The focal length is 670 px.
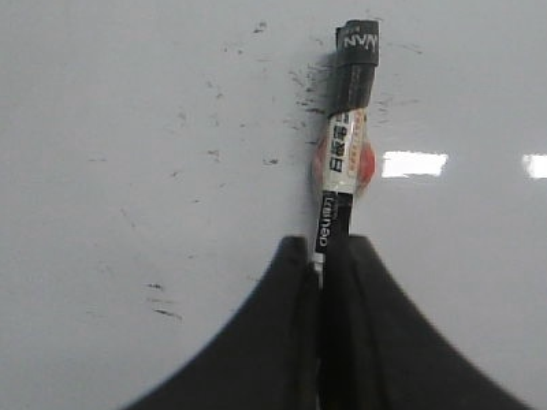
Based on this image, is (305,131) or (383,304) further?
(305,131)

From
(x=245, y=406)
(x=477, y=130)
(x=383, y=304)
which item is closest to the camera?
(x=245, y=406)

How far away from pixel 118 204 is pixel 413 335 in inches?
10.70

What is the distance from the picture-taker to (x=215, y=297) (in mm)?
339

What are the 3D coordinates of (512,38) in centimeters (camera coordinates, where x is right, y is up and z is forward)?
(11.9, 8.2, 32.1)

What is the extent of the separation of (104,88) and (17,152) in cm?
5.3

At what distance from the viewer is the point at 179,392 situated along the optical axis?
0.071 m

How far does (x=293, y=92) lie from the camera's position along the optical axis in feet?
1.083

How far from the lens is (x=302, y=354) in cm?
8.5

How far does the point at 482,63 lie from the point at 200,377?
286mm

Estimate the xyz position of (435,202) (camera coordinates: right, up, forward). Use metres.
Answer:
(0.080, 0.001, 0.327)

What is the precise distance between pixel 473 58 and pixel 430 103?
0.032 m

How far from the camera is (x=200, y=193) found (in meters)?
0.335

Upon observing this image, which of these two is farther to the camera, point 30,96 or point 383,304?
point 30,96

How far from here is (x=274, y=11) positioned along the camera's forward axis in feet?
1.084

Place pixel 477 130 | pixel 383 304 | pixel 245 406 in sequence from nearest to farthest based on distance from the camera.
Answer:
pixel 245 406 → pixel 383 304 → pixel 477 130

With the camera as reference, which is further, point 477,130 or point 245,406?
point 477,130

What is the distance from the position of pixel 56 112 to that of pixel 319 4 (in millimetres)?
141

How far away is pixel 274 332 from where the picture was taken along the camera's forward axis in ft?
0.281

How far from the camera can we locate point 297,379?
0.076 m

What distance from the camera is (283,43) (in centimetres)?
33.0

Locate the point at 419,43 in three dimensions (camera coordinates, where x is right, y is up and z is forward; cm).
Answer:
(7.3, 8.1, 32.6)

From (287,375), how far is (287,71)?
26.9 cm
